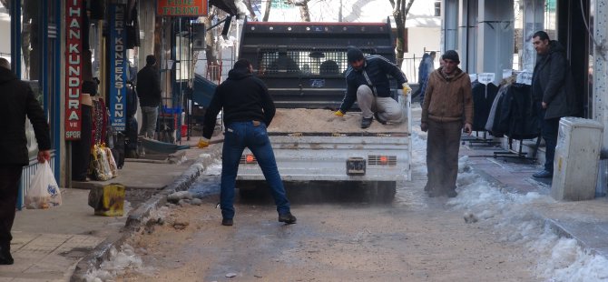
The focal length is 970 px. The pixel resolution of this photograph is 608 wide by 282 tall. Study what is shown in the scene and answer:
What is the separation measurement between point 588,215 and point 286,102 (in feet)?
18.1

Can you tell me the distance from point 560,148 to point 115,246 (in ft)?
17.6

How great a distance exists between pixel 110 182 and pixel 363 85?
4.16m

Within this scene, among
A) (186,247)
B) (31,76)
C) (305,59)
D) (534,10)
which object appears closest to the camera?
(186,247)

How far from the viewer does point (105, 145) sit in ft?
48.8

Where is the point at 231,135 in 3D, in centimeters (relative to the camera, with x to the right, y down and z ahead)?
(-81, -7, 1087)

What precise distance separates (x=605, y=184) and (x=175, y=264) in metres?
5.56

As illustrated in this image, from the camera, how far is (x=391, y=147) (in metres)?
12.3

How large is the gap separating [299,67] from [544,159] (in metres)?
4.40

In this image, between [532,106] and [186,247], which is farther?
[532,106]

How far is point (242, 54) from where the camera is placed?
1455 centimetres

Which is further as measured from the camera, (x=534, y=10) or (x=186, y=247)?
(x=534, y=10)

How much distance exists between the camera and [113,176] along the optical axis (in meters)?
14.6

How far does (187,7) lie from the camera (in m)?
20.8

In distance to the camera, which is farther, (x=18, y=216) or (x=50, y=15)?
(x=50, y=15)

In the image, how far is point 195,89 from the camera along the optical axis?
25328 millimetres

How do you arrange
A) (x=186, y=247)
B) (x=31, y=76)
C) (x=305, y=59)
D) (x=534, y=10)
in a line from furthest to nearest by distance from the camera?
1. (x=534, y=10)
2. (x=305, y=59)
3. (x=31, y=76)
4. (x=186, y=247)

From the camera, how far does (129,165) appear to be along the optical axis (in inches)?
664

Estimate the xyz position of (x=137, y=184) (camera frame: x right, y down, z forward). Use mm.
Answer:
(-2429, 629, 14078)

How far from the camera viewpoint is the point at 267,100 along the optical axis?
35.8ft

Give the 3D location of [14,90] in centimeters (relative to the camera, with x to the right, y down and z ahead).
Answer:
(-234, -41, 782)

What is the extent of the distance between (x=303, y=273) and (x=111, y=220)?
10.2 ft

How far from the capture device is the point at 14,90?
7820 mm
